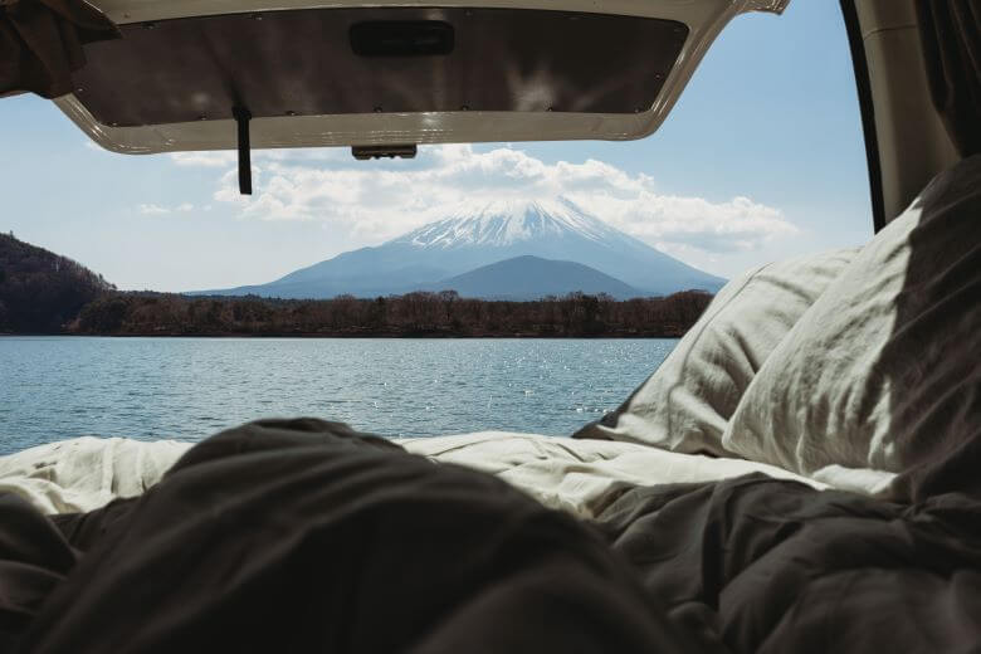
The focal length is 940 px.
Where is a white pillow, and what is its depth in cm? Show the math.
Pixel: (720, 359)
Edges: (634, 442), (855, 250)
Apparent size = sqrt((855 - 634)**2 + (442 - 250)**2) = 293 px
Physical size ~ 44.0 cm
Depth = focal length * physical size / apparent size = 940 * 44.0 / 293 = 141.2 cm
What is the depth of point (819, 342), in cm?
118.4
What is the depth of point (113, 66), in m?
1.842
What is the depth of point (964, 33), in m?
1.431
